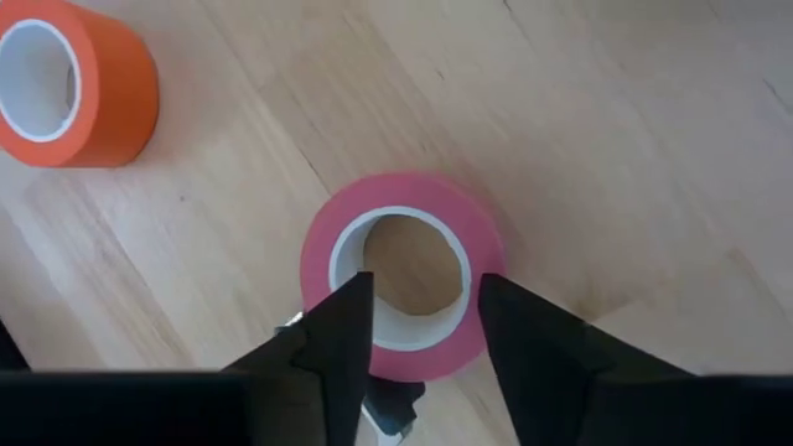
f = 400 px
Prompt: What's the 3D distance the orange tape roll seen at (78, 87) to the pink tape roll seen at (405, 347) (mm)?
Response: Measured in 3D, the distance from the orange tape roll seen at (78, 87) to the pink tape roll seen at (405, 347) is 136 mm.

